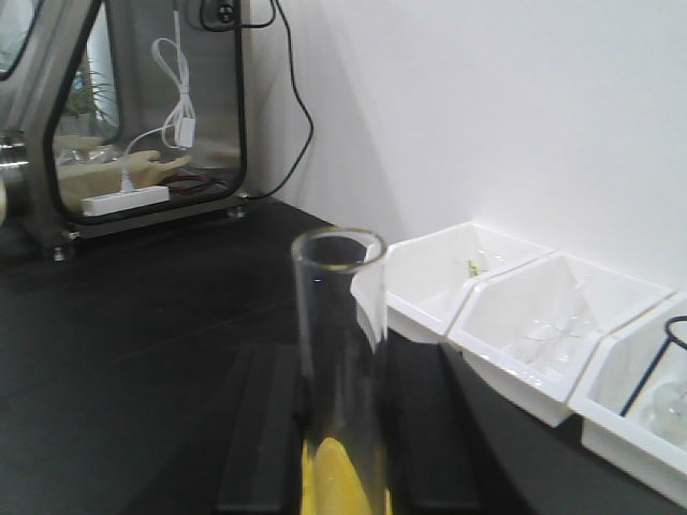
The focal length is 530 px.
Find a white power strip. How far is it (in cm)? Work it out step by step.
Pixel: (111, 203)
Edge pixels: (83, 208), (167, 191)
Span in the image = sqrt((167 - 83)^2 + (208 - 191)^2) = 86 px
Physical span ≈ 16.9 cm
Depth = focal length * physical span / span in the image = 530 * 16.9 / 86 = 104.2 cm
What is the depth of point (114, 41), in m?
0.975
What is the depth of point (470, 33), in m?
0.799
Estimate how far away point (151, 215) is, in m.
1.066
